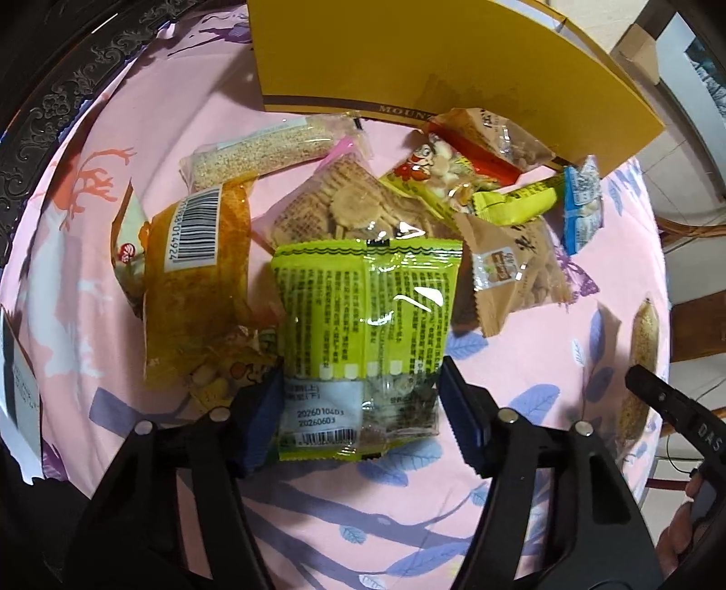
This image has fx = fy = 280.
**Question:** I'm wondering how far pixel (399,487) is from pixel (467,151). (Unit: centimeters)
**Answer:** 21 centimetres.

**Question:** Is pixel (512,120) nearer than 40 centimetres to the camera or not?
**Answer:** Yes.

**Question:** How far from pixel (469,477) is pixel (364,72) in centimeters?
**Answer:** 26 centimetres.

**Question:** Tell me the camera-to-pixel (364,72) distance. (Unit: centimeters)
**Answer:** 14 centimetres.

